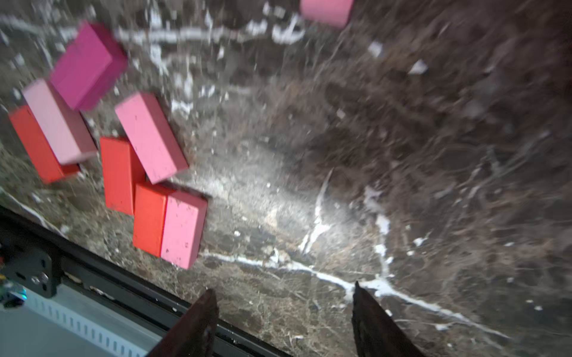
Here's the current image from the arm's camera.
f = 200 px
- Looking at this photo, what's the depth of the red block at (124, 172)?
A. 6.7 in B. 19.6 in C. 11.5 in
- A.
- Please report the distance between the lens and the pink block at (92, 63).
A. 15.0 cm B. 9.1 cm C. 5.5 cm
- A.
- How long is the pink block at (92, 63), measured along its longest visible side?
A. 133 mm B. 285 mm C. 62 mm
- C.
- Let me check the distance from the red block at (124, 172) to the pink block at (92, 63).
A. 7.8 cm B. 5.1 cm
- A.
